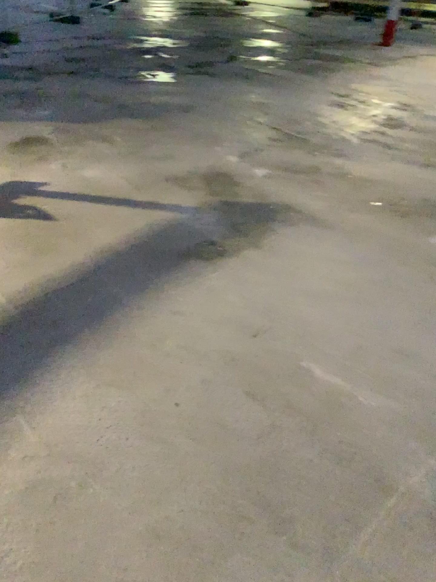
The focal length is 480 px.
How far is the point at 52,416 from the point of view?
1.68 m

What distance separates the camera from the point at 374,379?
6.24ft

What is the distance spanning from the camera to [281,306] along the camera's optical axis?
228 cm

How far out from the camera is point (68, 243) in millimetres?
2656

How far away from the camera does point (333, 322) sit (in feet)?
7.23

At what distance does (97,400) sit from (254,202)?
1.96m

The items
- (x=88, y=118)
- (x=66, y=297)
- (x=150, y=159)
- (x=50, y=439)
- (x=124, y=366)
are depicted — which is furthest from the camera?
(x=88, y=118)

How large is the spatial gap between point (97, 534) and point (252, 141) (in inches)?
147

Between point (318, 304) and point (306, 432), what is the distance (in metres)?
0.79

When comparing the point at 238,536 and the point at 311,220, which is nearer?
the point at 238,536

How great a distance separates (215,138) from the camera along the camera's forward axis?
4387 mm

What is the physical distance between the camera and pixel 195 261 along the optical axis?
2.58m

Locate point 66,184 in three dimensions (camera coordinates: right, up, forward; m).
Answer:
(-1.05, 0.69, 3.31)

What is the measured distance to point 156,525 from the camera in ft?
4.53

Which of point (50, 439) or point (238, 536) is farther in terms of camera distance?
point (50, 439)

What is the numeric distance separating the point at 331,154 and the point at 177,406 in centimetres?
318

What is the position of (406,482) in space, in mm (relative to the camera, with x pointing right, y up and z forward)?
(606, -630, 1533)

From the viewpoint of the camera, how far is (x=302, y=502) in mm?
1456

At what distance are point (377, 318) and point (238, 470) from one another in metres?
1.08

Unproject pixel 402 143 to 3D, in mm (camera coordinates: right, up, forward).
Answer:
(1768, 1352, 4586)

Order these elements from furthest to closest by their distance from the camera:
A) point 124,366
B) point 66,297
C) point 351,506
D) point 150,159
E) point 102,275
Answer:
point 150,159
point 102,275
point 66,297
point 124,366
point 351,506

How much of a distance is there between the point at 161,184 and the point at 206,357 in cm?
182

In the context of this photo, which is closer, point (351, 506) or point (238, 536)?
point (238, 536)
